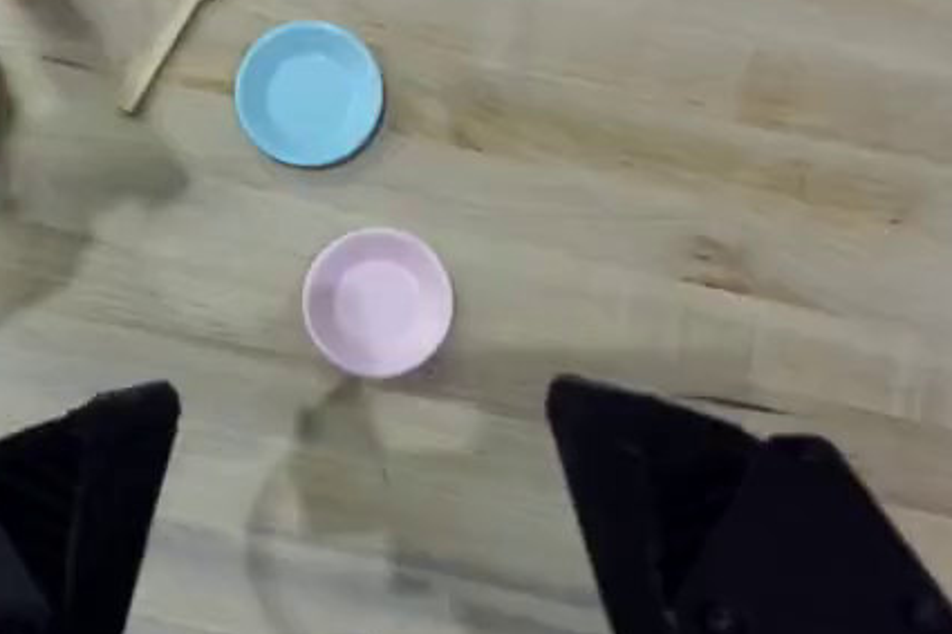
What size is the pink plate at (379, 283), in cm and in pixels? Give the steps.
Actual size ≈ 7.8 cm
Opposite edges: (303, 303), (453, 303)
Size in pixels = 453 − 303 = 150 px
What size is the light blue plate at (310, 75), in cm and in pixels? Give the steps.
Actual size ≈ 7.9 cm
Opposite edges: (309, 21), (309, 166)
Size in pixels = 166 − 21 = 145 px
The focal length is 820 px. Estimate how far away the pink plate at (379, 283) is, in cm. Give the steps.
Distance = focal length × actual size / size in pixels = 820 × 7.8 / 150 = 42.6 cm
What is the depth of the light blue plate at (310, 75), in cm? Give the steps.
Distance = focal length × actual size / size in pixels = 820 × 7.9 / 145 = 44.7 cm
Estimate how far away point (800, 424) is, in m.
0.432
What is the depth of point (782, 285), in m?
0.435
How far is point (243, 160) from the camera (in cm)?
44.5
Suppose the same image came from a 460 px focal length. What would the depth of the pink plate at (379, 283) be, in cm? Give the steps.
Distance = focal length × actual size / size in pixels = 460 × 7.8 / 150 = 23.9 cm
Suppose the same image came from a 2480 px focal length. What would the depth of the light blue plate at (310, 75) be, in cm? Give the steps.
Distance = focal length × actual size / size in pixels = 2480 × 7.9 / 145 = 135.1 cm
